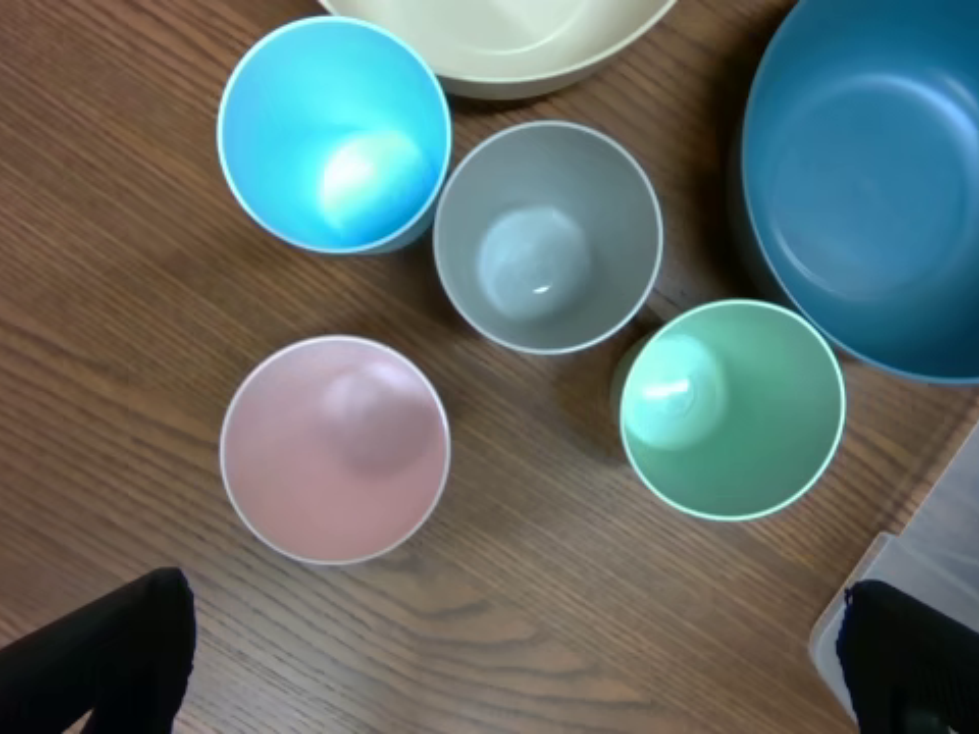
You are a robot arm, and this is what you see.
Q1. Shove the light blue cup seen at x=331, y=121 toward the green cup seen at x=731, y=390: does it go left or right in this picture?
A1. Right.

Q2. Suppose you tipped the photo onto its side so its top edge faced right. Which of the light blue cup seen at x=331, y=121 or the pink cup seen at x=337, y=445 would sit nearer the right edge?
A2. The light blue cup.

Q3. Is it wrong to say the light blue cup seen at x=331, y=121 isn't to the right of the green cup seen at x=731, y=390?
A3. No.

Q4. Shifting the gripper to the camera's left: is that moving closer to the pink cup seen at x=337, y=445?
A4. Yes.

